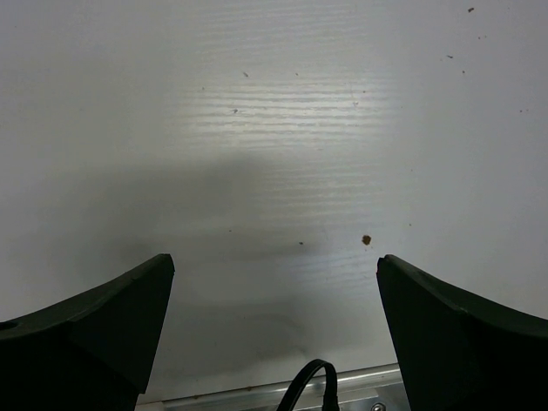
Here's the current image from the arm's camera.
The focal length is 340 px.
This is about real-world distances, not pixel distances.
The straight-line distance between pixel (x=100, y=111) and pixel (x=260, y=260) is 0.12 m.
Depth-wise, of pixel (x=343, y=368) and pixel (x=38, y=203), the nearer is pixel (x=38, y=203).
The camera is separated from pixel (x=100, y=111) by 0.18 m.
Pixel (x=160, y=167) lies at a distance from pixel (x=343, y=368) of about 0.16 m.
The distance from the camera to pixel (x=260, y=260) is 0.20 m.
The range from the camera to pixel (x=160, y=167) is 0.19 m.
